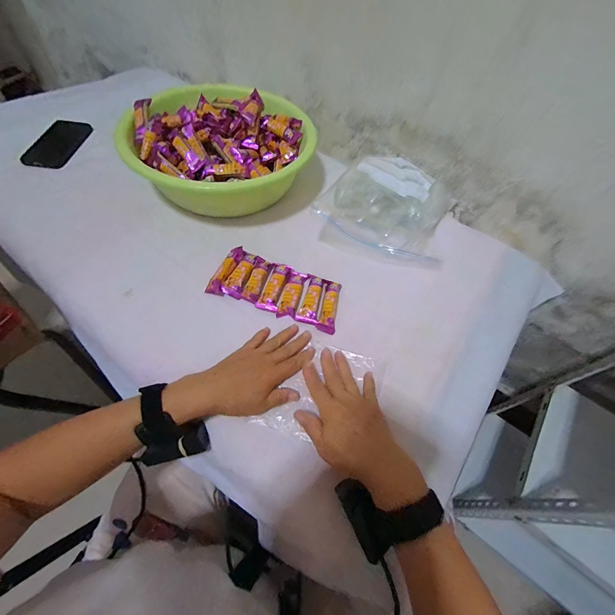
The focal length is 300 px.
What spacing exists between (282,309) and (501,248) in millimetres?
439

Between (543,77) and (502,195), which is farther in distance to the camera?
(502,195)

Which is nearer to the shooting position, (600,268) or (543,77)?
(543,77)

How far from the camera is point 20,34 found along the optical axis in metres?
1.43

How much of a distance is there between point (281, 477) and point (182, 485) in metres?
0.20

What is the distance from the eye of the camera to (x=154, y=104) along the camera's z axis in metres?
0.54

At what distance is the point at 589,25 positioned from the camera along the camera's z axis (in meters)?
0.38

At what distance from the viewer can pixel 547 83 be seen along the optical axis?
0.43 meters

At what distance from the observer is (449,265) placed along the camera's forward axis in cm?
51.5

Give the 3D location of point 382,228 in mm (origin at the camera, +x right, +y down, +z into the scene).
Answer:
(136, -143, 535)

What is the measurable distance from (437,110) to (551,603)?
1095 millimetres

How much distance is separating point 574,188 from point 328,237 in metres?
0.41

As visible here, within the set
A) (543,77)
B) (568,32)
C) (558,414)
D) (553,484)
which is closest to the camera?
(568,32)

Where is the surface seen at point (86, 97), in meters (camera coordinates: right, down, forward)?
(-0.552, -0.526, 0.740)

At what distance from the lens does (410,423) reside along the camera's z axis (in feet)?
1.26

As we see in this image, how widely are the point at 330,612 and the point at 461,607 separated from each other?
0.25 metres

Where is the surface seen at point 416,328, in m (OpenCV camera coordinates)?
(0.170, 0.033, 0.462)

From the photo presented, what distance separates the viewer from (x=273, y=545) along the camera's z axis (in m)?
0.40

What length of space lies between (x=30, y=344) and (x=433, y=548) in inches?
24.81

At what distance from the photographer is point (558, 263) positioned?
55.5cm

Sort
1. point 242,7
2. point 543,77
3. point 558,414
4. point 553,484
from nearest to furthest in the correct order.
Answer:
1. point 543,77
2. point 553,484
3. point 558,414
4. point 242,7

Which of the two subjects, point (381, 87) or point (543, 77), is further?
point (381, 87)

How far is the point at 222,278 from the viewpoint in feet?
1.50
